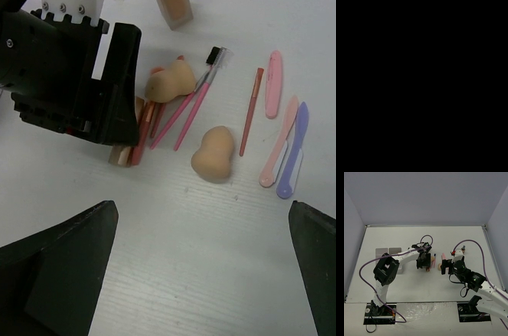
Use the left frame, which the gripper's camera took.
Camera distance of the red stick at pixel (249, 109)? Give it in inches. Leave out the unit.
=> 12.9
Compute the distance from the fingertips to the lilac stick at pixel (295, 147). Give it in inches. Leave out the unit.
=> 7.5
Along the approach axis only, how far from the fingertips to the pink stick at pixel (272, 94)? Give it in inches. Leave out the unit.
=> 7.4
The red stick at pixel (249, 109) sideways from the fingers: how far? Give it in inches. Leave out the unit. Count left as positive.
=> -2.0
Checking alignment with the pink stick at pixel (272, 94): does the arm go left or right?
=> right
